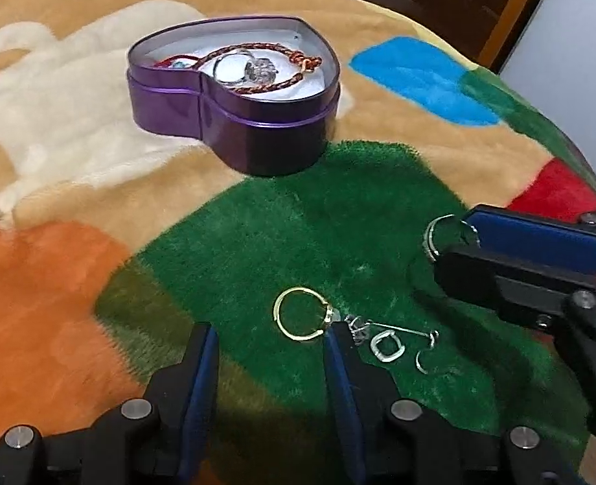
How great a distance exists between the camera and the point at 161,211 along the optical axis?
0.143 m

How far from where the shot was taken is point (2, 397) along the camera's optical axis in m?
0.072

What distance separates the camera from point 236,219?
0.483 ft

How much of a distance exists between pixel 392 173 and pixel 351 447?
0.396 ft

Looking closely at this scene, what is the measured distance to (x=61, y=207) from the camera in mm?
135

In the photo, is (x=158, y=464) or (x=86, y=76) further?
(x=86, y=76)

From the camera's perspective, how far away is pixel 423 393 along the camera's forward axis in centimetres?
11.9

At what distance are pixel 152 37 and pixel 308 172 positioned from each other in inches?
4.13

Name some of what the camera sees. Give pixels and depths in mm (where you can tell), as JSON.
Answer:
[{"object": "purple heart-shaped tin", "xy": [234, 109], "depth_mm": 144}, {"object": "silver hoop ring", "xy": [428, 235]}, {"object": "gold ring", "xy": [302, 314]}]

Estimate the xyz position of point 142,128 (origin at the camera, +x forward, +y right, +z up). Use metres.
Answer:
(0.171, -0.072, 0.053)

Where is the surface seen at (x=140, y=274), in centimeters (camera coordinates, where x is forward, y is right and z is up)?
(12.6, -5.2, -1.1)

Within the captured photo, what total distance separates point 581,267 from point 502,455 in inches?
3.06

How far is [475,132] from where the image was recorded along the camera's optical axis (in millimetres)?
207

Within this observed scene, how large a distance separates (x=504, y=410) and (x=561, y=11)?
118.3 cm

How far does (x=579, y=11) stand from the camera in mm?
750

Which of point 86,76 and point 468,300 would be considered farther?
point 86,76

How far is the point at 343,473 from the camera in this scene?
101mm

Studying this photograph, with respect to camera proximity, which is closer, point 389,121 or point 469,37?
point 389,121
